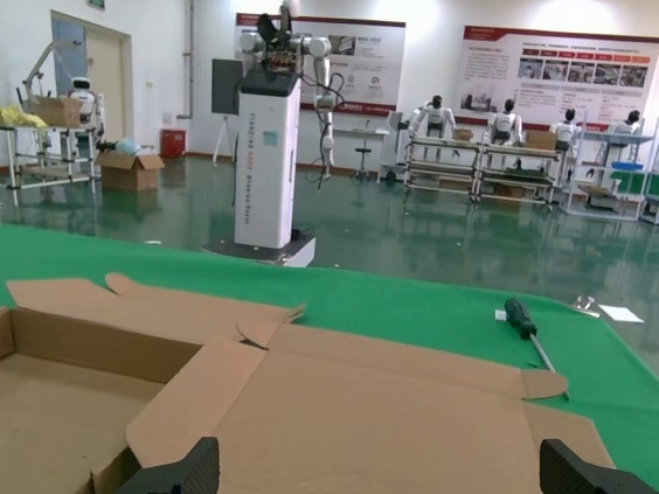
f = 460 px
- Could you check which is nearer to the camera, the open lid at (366, 433) or the surface at (133, 102)?
- The open lid at (366, 433)
- Which of the two, the surface at (148, 168) or the surface at (463, 71), is further from the camera?
- The surface at (463, 71)
- Please estimate how far the surface at (148, 216) lies from the open lid at (366, 433). Answer in feet.
- About 13.7 ft
- What is the depth value of the surface at (181, 217) (feet)?
- About 13.8 ft
- Has the surface at (148, 216) got more than 20 ft of space between it and the camera? Answer yes or no.
- No
- Give me the direct distance from the surface at (463, 71) to the surface at (181, 217). Answer in feet.
- About 14.3 ft
